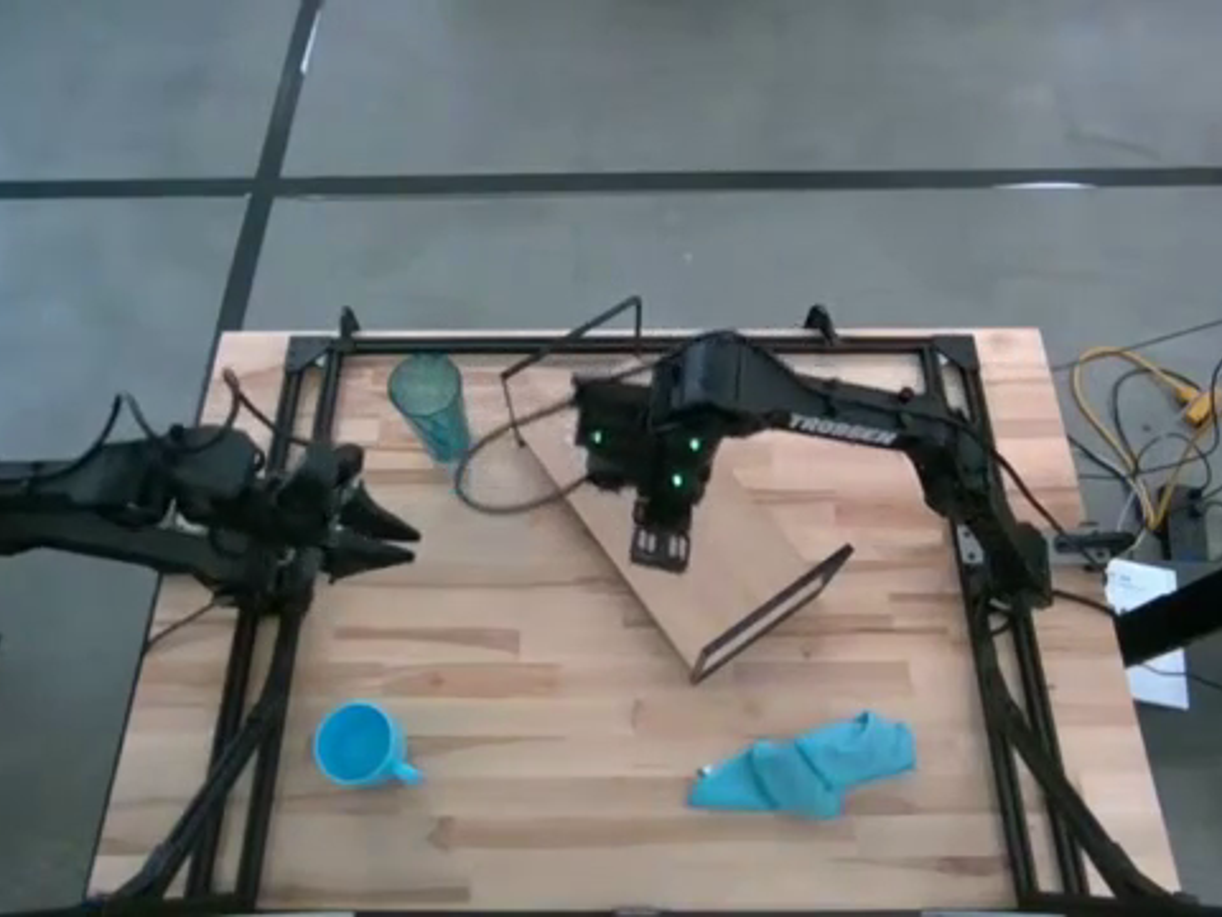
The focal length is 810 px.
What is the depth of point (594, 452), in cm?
77.6
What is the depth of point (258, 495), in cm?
72.0
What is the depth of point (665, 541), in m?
0.75
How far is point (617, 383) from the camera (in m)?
0.69
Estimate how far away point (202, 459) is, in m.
0.65
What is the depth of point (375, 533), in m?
0.79
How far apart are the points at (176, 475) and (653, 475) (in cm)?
41.0
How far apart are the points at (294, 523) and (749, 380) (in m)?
0.42
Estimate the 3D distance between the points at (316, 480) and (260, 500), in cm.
6.3
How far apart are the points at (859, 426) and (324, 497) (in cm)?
46.0
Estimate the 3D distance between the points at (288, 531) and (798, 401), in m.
0.46
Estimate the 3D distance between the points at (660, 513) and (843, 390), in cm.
21.0
